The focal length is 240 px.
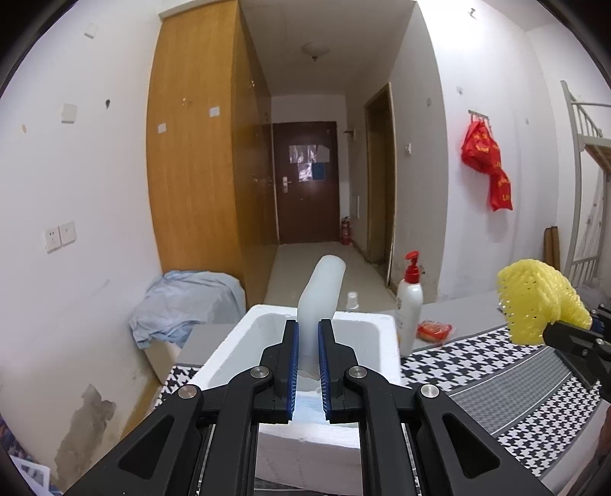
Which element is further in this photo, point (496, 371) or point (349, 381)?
point (496, 371)

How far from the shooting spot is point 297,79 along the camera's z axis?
2.529 m

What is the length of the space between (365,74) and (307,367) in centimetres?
317.4

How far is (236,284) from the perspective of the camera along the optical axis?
4.476 feet

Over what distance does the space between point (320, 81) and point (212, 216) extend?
108.90 inches

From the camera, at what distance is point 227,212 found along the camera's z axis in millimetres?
1287

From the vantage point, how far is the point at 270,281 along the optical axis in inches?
102.42

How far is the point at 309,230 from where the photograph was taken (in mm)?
3905

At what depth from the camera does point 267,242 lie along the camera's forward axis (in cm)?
256.6

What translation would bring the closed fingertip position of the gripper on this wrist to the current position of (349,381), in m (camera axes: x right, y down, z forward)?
(0.015, 0.006, -0.055)

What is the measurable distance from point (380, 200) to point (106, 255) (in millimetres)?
2721

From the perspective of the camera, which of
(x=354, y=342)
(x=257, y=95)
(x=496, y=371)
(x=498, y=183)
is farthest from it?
(x=257, y=95)

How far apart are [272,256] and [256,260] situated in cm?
114.4

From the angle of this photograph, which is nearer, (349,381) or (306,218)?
(349,381)

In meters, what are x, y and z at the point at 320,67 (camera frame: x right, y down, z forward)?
(0.165, -2.447, 2.144)

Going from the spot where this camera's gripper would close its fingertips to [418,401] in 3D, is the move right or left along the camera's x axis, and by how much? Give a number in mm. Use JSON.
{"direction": "right", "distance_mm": 38}

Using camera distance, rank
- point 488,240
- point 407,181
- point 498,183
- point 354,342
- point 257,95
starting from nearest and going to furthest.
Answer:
point 354,342
point 498,183
point 488,240
point 407,181
point 257,95

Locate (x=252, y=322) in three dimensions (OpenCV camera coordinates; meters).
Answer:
(-0.064, 0.068, 0.267)

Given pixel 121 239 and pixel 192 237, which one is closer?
pixel 121 239

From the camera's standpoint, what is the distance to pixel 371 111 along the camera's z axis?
2.264m

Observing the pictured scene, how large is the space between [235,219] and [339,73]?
260.7 centimetres

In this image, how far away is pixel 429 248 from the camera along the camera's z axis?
4.936 feet

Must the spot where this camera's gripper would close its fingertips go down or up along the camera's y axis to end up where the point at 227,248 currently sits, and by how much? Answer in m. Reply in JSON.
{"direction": "up", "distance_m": 0.138}

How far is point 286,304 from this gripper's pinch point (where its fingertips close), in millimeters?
2001

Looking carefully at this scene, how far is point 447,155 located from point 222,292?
1550 mm

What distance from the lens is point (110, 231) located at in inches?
33.90

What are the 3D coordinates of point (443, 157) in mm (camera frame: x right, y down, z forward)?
(842, -669, 1169)
